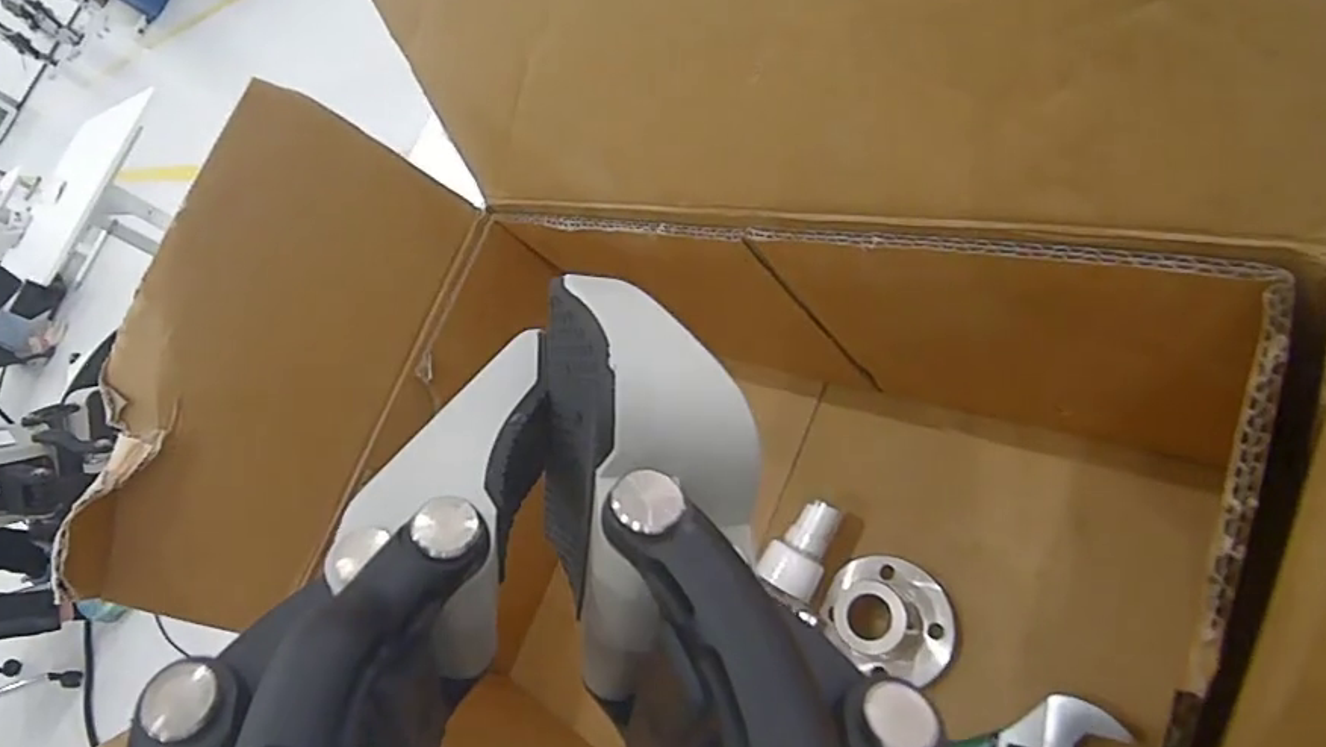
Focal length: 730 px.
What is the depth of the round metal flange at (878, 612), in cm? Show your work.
Actual size ~ 5.5 cm
Endpoints: (826, 595), (957, 638)
Apparent size = sqrt((957 - 826)**2 + (638 - 595)**2) = 138 px
Depth = focal length * actual size / apparent size = 730 * 5.5 / 138 = 29.1 cm
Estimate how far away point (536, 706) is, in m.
0.398
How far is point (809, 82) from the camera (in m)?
0.197
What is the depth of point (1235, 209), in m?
0.148
